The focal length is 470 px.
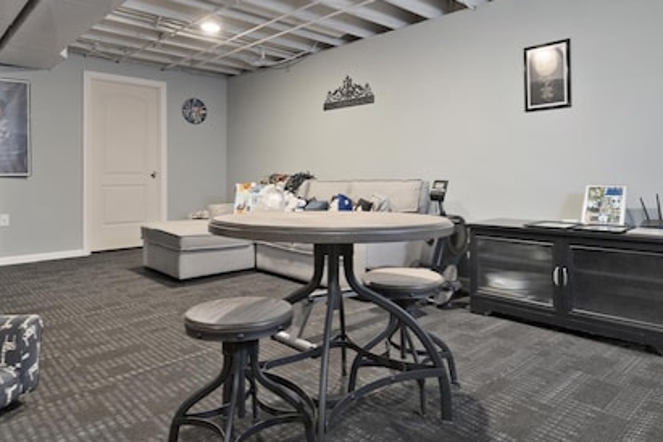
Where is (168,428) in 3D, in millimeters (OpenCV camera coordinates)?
(-650, 820, 2007)

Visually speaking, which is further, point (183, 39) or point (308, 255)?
point (183, 39)

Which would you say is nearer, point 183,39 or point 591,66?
point 591,66

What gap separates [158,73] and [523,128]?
16.6 ft

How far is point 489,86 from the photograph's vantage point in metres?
3.97

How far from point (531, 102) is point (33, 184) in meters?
5.57

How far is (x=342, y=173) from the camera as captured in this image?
5.53m

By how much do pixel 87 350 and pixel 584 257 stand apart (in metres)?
3.03

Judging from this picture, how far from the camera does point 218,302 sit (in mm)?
1733

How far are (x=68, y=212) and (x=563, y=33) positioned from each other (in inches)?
228

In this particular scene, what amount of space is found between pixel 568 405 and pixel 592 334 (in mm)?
1069

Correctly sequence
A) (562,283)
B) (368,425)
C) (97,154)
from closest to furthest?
(368,425), (562,283), (97,154)

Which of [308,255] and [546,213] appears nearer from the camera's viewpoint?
[546,213]

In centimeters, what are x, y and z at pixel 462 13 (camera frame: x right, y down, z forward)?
(120, -190, 412)

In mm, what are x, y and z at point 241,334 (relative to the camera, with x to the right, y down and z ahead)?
(-279, 347, 1521)

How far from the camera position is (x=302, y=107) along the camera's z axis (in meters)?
5.98

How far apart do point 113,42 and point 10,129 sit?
157cm

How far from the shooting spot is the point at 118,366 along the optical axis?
8.62ft

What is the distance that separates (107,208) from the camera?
6.38 meters

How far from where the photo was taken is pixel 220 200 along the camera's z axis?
24.4ft

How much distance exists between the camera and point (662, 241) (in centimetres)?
257

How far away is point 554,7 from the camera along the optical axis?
348 cm

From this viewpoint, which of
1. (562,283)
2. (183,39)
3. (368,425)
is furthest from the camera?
(183,39)
